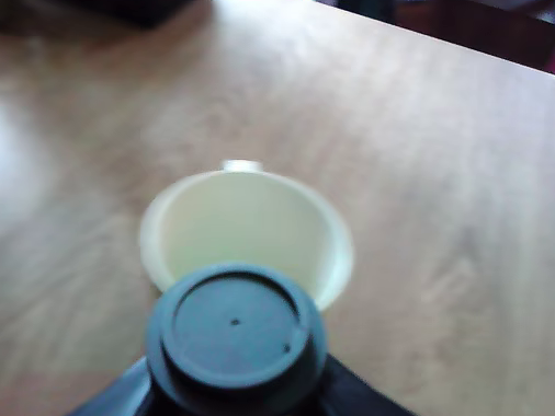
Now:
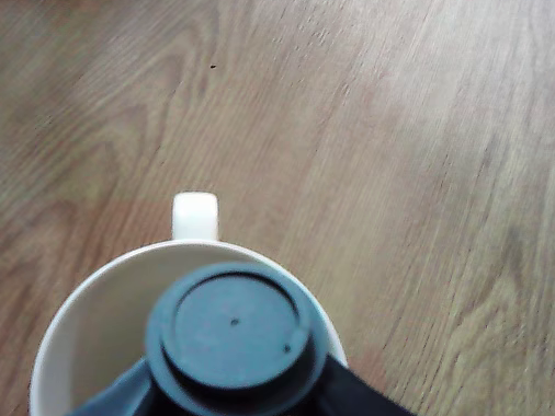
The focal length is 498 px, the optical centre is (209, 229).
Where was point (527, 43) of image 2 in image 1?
[471, 116]
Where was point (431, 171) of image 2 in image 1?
[404, 190]
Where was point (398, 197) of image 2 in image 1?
[380, 205]
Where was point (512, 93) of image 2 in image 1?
[462, 145]
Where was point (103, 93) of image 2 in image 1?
[163, 136]
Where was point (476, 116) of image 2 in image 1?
[435, 158]
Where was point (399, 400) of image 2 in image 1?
[388, 332]
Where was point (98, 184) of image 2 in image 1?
[159, 189]
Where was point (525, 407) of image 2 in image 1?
[487, 342]
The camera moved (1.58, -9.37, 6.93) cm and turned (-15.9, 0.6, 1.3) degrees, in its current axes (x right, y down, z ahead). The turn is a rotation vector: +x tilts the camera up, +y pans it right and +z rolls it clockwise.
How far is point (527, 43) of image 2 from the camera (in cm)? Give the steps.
Same point in image 1: (471, 116)
Lens distortion: small
With the camera's turn undone = (471, 116) rotated by (15.9, -0.6, -1.3) degrees = (489, -49)
Shift in y = -49 - 43 = -92 px
Pixels from centre = -49 - 229 = -278 px
Depth = (focal length * move down - pixels from centre * move ahead) / shift = (498 * (-9.37) - (-278) * 6.93) / (-92) = (-4666.26 - (-1926.54)) / (-92) = -2739.72 / (-92) = 29.8 cm
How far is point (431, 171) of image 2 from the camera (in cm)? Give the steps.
Same point in image 1: (404, 190)
Lens distortion: small
With the camera's turn undone = (404, 190) rotated by (15.9, -0.6, -1.3) degrees = (408, 40)
Shift in y = 40 - 171 = -131 px
Pixels from centre = 40 - 229 = -189 px
Depth = (focal length * move down - pixels from centre * move ahead) / shift = (498 * (-9.37) - (-189) * 6.93) / (-131) = (-4666.26 - (-1309.77)) / (-131) = -3356.49 / (-131) = 25.6 cm
